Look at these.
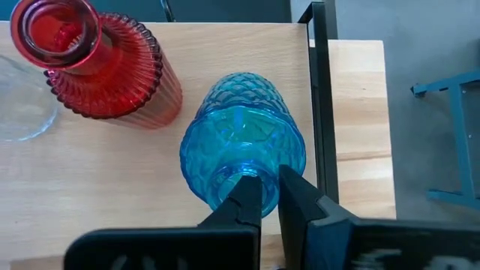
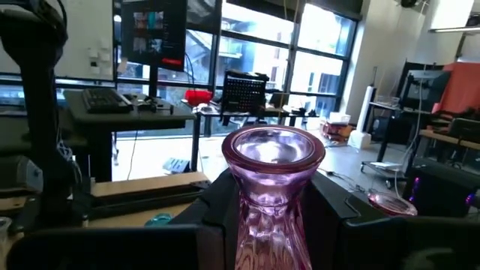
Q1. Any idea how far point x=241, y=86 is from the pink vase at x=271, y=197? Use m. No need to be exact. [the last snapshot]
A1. 2.28 meters

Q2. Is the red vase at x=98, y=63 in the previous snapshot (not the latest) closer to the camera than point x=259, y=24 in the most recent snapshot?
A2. yes

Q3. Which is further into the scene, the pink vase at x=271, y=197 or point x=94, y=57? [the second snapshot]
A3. point x=94, y=57

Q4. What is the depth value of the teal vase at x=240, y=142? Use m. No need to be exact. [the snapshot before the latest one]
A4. 0.11 meters

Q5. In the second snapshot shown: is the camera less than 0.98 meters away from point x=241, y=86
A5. no

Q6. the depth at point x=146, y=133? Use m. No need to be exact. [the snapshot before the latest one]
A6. 0.21 meters

